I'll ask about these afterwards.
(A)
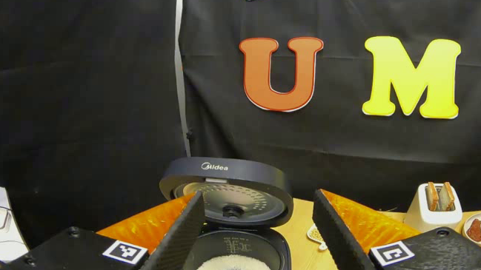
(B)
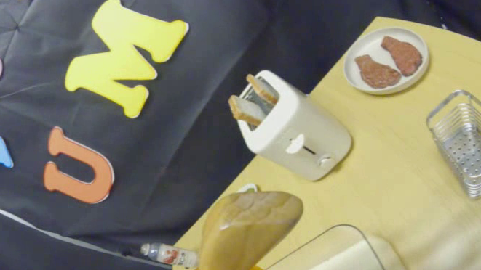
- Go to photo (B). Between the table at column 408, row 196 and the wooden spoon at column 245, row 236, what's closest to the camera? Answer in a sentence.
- The nearer one is the wooden spoon.
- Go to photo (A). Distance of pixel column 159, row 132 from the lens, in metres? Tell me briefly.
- About 1.005 metres from the camera.
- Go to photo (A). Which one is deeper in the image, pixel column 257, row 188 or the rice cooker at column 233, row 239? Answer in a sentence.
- I'd go with the rice cooker at column 233, row 239.
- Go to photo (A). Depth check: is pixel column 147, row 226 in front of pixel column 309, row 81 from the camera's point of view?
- yes
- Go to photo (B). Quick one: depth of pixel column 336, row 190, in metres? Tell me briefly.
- 0.399 metres or so.
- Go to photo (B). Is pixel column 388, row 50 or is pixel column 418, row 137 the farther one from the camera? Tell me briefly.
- Pixel column 388, row 50, I'd say.
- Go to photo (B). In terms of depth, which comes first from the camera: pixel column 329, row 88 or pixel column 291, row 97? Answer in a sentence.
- Pretty sure it's pixel column 291, row 97.
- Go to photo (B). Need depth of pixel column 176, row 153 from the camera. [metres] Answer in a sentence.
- It's 0.769 metres away.
